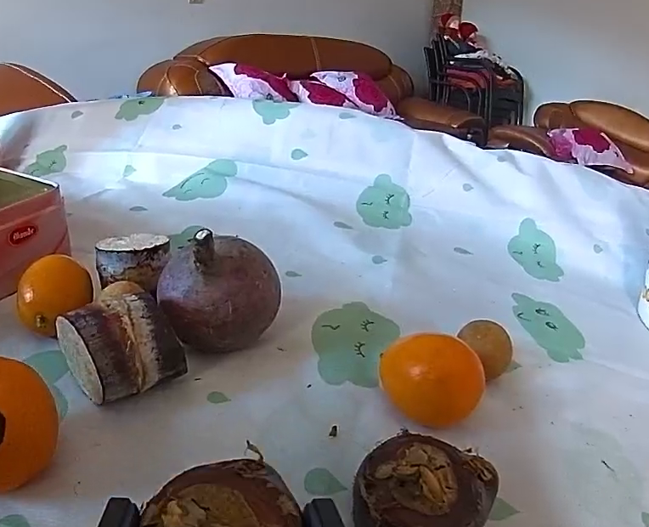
How far away does the point at (327, 19) sit from the point where this was shot? Tell me briefly.

It's about 344 cm away.

Depth estimate for the point at (121, 293), please. Tell me briefly.

I'd say 19 cm.

depth from camera for the point at (347, 252)
Tell me briefly.

Close to 32 cm.

Is the point at (148, 260) in excess of 50 cm from the lens? Return a boolean.

False

How far does the camera sit from the point at (507, 424)? Tell me briefly.

20 cm from the camera.

I'd like to know the distance between the point at (148, 260) and the point at (295, 2). Tell me briefly.

Around 347 cm.

